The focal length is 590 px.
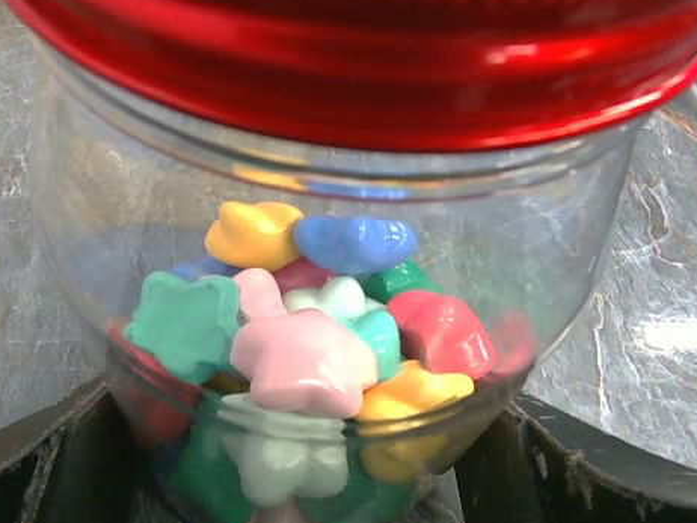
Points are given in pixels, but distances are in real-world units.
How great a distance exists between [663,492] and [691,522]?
0.015m

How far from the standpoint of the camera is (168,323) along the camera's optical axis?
0.100 metres

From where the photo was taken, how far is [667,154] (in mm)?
231

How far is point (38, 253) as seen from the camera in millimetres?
170

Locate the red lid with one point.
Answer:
(359, 21)

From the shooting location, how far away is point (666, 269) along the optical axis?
0.643 ft

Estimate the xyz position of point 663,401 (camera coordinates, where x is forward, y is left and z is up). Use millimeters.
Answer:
(166, -86, -39)

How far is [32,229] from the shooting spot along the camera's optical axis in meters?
0.174

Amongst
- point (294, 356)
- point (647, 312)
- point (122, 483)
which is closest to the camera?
point (294, 356)

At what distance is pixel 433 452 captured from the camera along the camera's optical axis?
9.9 cm

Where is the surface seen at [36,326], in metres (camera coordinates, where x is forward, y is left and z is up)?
(0.155, 0.085, -0.018)

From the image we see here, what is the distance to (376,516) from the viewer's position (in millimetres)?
109

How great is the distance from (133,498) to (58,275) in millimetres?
66

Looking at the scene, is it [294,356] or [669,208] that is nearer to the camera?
[294,356]

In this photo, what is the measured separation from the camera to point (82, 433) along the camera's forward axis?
9.3 centimetres

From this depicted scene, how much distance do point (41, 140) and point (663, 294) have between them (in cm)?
20.3

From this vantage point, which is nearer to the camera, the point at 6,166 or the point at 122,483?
the point at 122,483
